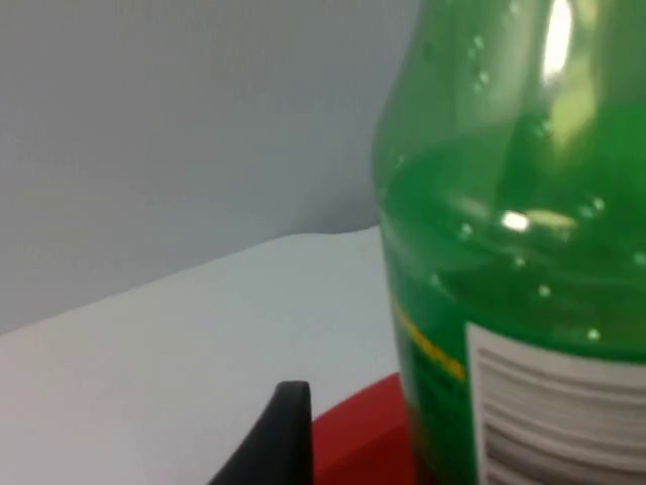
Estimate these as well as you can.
[request] Not the pixel distance, the real one: how far is the point at column 78, row 75 from the point at column 169, row 119? Round it.
[reply] 5 cm
[request] Farther one, the point at column 201, row 364 or the point at column 518, row 30?
[reply] The point at column 518, row 30
[request] depth of the point at column 306, row 33
Round it.
[reply] 35 cm
[request] What is the direct line distance between the point at column 518, row 30 and the point at column 263, row 469? Round it.
[reply] 39 cm
